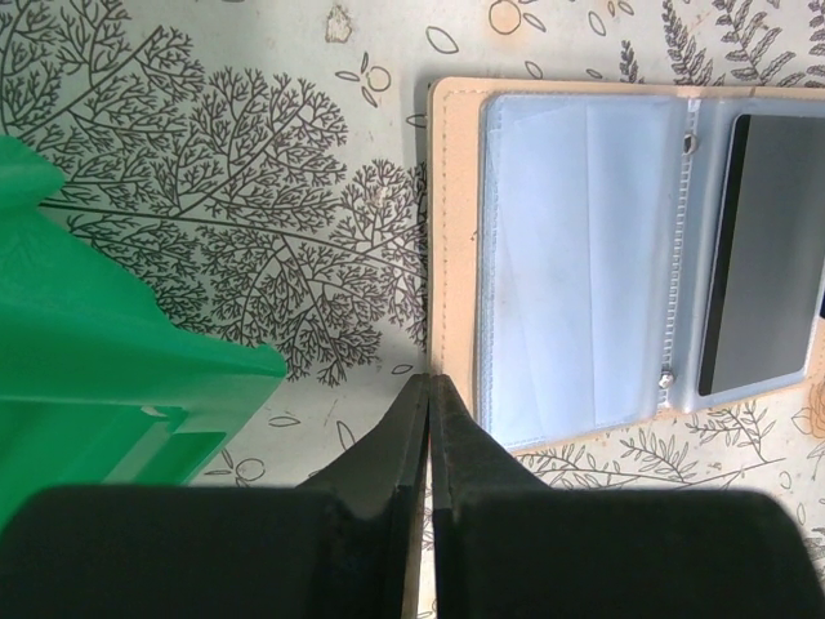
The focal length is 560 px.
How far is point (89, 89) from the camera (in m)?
0.11
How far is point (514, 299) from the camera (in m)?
0.15
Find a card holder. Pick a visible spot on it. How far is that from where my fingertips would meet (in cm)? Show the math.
Where the fingertips would meet: pixel (430, 385), depth ≈ 14.9 cm
Card holder: pixel (661, 199), depth ≈ 16.0 cm
Ahead = object depth − fingertip depth = 16.0 − 14.9 = 1.1 cm
Right of the fingertips ≈ 6.7 cm
Down from the fingertips ≈ -5.2 cm
Distance = √(ahead² + right² + down²) = √(1.1² + 6.7² + (-5.2)²) = 8.6 cm
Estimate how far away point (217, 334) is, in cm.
12.9
